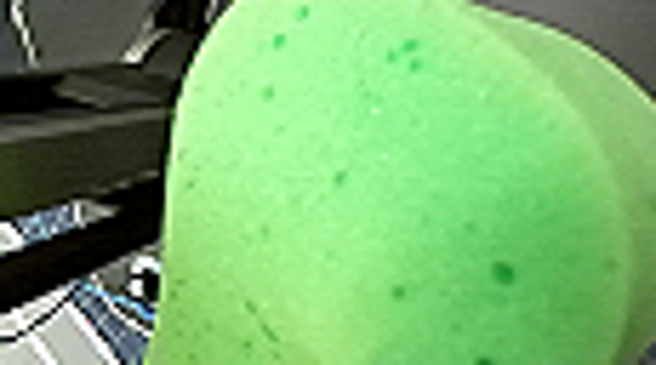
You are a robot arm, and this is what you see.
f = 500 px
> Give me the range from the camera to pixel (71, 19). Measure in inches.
Approximately 19.6 inches.
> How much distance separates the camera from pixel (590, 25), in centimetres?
34.1 centimetres or so.
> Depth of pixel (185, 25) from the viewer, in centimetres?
Pixel (185, 25) sits about 45.3 centimetres away.
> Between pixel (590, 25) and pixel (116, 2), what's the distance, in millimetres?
412 millimetres
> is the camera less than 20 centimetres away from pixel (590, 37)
No.
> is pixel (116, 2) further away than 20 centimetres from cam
Yes.
